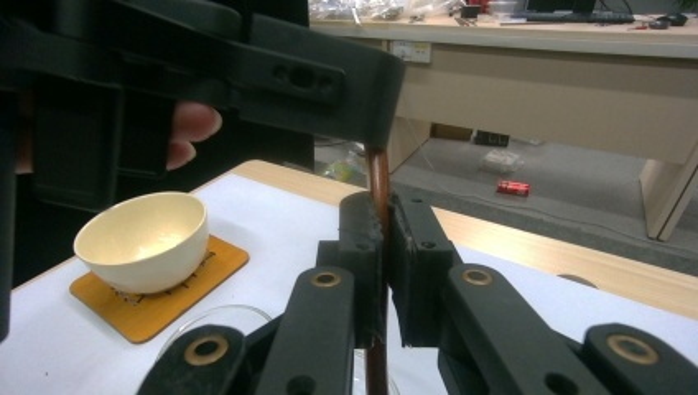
Q: What's the distance from my viewpoint to the surface at (367, 280)? Tell me briefly.
A: Approximately 7.4 centimetres.
Q: Which is more close to camera, the surface at (298, 203) or the thin brown wooden handle at (379, 176)? Tell me briefly.
A: the thin brown wooden handle at (379, 176)
Q: Let me check the distance from the thin brown wooden handle at (379, 176) to the surface at (241, 254). Tell me briefly.
A: ~35.5 centimetres
Q: camera to the surface at (632, 109) distance pls
Tell me briefly.
A: It's 127.0 centimetres away.
Q: Tell me the distance between the camera and the surface at (241, 254). Tell me briefly.
A: The camera is 41.1 centimetres from the surface at (241, 254).
